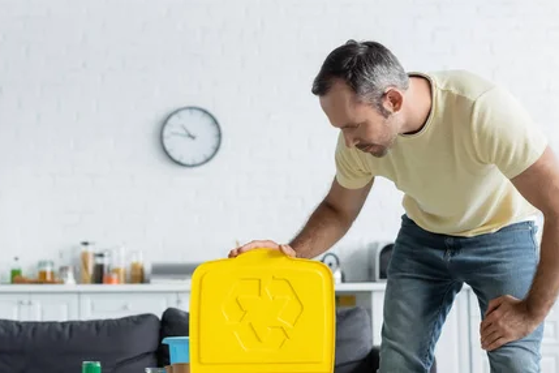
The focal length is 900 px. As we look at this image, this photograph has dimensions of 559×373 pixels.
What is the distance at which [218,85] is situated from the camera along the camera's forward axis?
231 inches

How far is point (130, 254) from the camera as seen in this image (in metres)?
5.69

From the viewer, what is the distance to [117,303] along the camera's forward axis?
5.23 m

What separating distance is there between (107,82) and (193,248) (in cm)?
121

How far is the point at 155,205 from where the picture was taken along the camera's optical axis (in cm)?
580

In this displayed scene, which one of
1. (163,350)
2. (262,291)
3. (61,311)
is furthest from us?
(61,311)

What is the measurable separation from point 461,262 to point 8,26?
4.36 metres

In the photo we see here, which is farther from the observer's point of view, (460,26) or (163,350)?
(460,26)

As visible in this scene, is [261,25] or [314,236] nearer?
[314,236]

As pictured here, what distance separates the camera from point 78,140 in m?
5.79

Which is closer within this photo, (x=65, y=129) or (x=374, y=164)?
(x=374, y=164)

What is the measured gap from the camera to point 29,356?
3.65m

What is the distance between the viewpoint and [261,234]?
580 centimetres

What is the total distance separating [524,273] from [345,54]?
702 mm

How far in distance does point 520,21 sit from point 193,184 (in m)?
2.39

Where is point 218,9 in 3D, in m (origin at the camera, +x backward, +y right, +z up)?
(-5.90, -0.40, 1.16)

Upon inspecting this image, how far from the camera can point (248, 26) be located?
5902mm

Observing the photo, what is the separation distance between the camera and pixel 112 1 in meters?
5.87

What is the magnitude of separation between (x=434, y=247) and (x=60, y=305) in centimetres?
338

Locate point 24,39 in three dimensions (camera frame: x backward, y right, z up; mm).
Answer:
(-5819, -1668, 959)

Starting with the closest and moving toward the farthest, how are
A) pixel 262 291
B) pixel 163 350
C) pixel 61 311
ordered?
1. pixel 262 291
2. pixel 163 350
3. pixel 61 311

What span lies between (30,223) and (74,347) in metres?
2.25

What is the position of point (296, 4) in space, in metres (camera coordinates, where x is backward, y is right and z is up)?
(-5.92, 0.11, 1.19)
